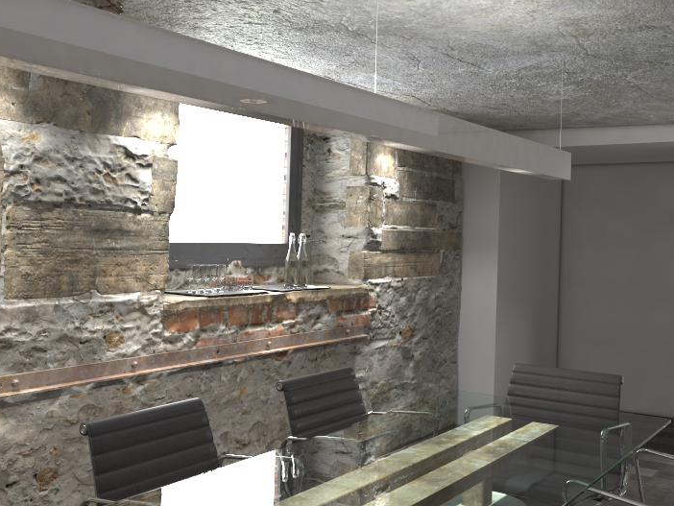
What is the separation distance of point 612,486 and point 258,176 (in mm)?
2516

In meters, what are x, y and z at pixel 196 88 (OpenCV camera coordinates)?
(-0.26, -0.31, 1.59)

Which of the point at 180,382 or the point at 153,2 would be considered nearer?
the point at 153,2

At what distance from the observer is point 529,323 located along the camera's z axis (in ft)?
21.8

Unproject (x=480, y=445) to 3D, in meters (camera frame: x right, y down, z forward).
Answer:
(0.46, 0.62, 2.76)

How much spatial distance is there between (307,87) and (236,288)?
243cm

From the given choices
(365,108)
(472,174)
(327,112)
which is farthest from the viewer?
(472,174)

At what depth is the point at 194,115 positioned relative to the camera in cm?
436

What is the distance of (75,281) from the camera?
3.29 metres

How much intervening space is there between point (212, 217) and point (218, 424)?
43.7 inches

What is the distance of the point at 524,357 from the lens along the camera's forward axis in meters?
6.57

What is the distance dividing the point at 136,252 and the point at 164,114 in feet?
1.98

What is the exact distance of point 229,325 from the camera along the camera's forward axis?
404 cm

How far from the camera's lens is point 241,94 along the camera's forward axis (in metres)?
1.70

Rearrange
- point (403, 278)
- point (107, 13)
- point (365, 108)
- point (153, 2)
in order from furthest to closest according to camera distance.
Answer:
point (403, 278), point (153, 2), point (365, 108), point (107, 13)

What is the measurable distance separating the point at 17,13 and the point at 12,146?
1879 mm

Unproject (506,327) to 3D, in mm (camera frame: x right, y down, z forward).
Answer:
(1244, 549, 6241)

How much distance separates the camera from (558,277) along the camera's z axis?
283 inches

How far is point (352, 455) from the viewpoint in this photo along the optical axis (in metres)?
2.60

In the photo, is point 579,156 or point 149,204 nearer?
point 149,204

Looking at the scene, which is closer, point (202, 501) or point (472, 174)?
point (202, 501)

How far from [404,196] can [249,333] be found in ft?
5.68

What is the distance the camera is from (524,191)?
6.46 m
